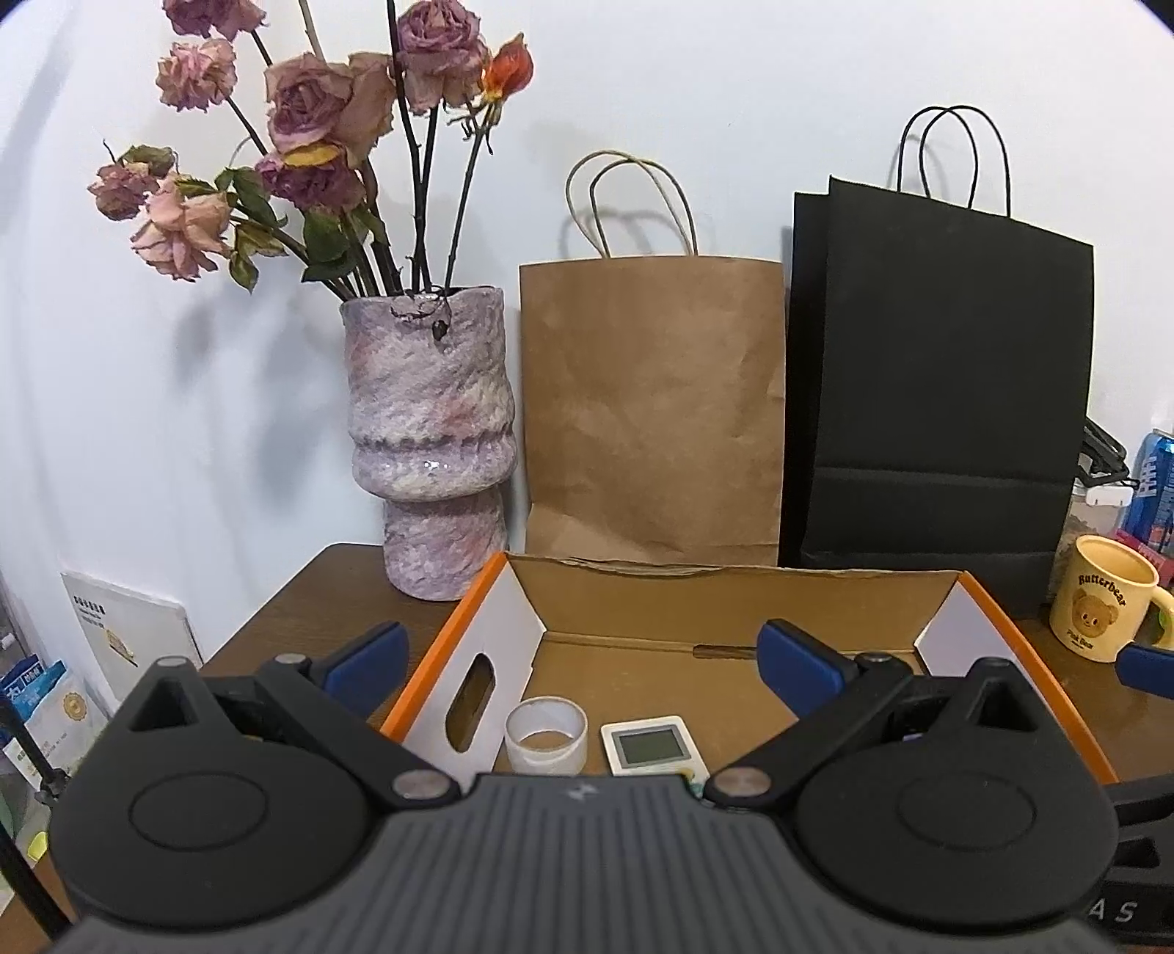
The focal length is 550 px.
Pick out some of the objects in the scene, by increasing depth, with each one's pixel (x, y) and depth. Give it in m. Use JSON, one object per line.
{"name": "dried rose", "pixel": [511, 69], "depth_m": 0.189}
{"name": "dried rose", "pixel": [307, 95], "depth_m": 0.204}
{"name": "dried rose", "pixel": [443, 55], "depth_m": 0.214}
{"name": "dried rose", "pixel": [367, 116], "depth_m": 0.233}
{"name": "dried rose", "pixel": [177, 235], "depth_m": 0.242}
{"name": "dried rose", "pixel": [329, 185], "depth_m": 0.251}
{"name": "white digital timer", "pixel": [662, 745], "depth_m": 0.266}
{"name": "white tape roll", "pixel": [534, 715], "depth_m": 0.283}
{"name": "black paper bag", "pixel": [939, 352], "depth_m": 0.314}
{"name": "purple textured vase", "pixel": [432, 407], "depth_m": 0.359}
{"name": "open cardboard box", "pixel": [621, 642], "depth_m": 0.370}
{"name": "brown paper bag", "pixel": [653, 387], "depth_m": 0.395}

